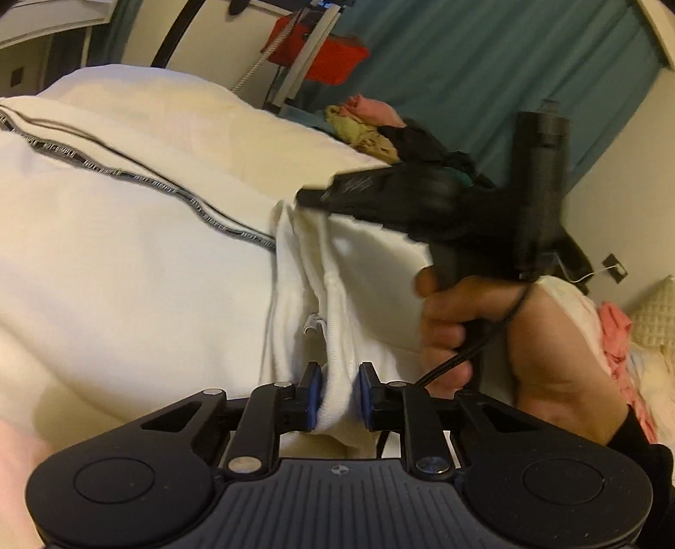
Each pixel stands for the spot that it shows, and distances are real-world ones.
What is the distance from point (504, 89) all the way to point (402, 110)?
57.2 cm

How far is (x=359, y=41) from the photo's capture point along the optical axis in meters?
0.985

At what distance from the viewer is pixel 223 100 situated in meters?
0.454

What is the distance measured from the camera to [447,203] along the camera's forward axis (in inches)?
6.47

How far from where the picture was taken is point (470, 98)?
53.67 inches

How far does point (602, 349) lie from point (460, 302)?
3.365 ft

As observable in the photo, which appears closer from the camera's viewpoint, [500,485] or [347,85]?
[500,485]

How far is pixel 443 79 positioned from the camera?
4.325 ft

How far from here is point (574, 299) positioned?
0.774 meters

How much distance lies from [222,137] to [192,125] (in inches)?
1.84

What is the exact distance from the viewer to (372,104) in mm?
1251

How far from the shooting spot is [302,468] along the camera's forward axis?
6.0cm

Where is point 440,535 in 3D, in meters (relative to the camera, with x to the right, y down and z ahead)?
(0.018, 0.045, 0.040)

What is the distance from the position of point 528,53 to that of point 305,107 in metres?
1.200

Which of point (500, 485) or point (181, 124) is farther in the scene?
point (181, 124)

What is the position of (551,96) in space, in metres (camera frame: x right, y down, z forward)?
(1.152, -0.991, 1.264)

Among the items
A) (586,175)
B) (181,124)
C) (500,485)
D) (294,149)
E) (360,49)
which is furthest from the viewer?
(586,175)

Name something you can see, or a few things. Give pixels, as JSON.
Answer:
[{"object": "pink garment", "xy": [616, 334]}]
